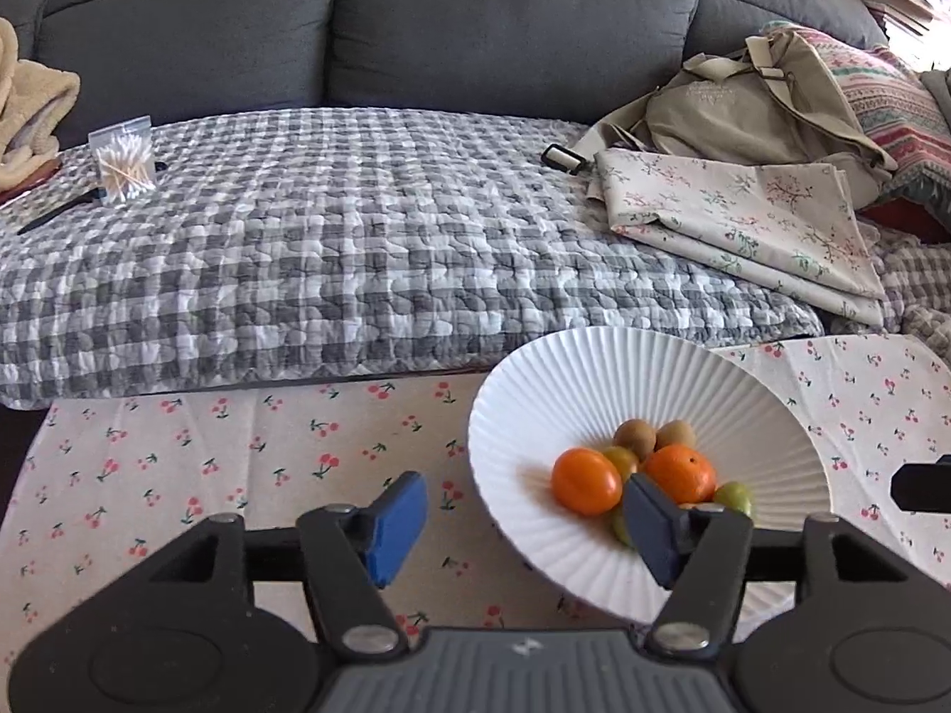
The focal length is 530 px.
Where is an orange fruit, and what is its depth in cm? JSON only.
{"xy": [586, 478], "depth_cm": 26.1}
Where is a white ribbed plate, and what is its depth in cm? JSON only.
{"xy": [566, 389], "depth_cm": 33.2}
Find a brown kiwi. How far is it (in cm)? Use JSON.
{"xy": [637, 433], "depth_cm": 30.5}
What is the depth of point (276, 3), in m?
0.61
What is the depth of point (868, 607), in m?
0.06
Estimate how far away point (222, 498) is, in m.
0.27
